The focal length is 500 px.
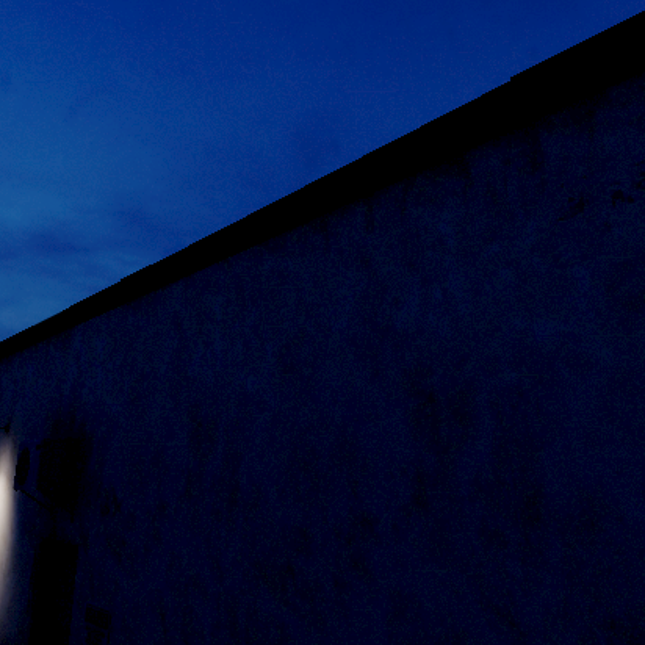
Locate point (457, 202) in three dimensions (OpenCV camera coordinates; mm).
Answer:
(837, -739, 2938)

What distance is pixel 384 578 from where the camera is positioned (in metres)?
3.04

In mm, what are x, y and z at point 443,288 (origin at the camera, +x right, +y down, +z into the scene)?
(742, -208, 2947)

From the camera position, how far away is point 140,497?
17.4 feet

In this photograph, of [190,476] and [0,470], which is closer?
[190,476]

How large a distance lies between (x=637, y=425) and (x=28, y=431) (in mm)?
8101

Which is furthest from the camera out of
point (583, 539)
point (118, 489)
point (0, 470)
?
point (0, 470)

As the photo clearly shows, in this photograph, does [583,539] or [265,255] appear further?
[265,255]

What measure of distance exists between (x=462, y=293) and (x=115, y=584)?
15.2 feet

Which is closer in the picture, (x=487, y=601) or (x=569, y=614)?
(x=569, y=614)

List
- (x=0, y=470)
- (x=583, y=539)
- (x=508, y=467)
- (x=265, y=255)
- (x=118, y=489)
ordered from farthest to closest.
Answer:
(x=0, y=470) → (x=118, y=489) → (x=265, y=255) → (x=508, y=467) → (x=583, y=539)

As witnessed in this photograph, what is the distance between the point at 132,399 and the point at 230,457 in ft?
6.34

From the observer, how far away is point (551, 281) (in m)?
2.45

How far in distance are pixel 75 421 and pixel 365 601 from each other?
4.90 m

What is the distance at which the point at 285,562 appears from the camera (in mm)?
3673

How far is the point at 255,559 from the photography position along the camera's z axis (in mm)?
3911

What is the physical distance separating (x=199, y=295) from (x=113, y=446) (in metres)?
2.08

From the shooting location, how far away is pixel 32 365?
835 centimetres

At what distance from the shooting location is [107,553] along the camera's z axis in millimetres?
5629

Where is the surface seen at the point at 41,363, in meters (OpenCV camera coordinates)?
(-4.02, 0.55, 8.05)

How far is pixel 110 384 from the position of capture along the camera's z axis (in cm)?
621

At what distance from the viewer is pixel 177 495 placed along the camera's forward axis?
4.81 metres

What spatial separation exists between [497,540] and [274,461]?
1.83m
